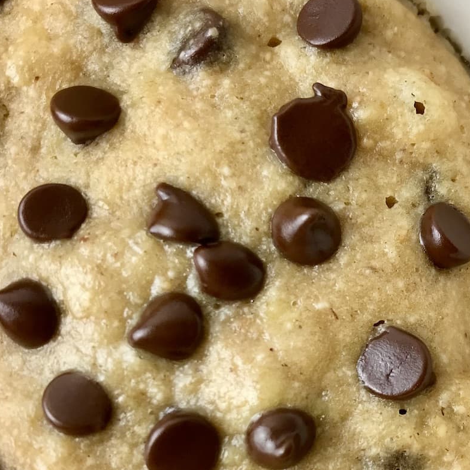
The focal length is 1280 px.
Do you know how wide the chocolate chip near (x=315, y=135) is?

1.0 centimetres, roughly.

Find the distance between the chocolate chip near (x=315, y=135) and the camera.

Close to 14.6 centimetres.

